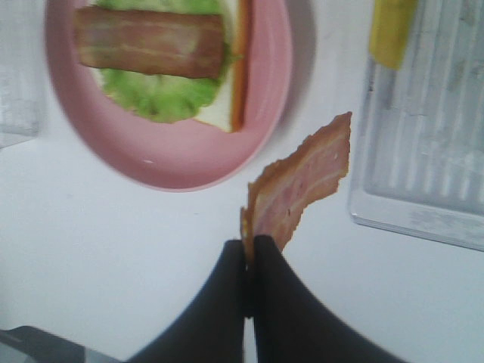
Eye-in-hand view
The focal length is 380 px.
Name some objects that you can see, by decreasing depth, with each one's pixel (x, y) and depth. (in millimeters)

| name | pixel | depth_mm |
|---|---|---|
| clear plastic tray | [21, 54] | 356 |
| pink plate | [190, 154] | 317 |
| green lettuce leaf | [161, 98] | 287 |
| white bread slice | [226, 113] | 278 |
| clear plastic tray | [418, 168] | 270 |
| yellow object | [392, 20] | 217 |

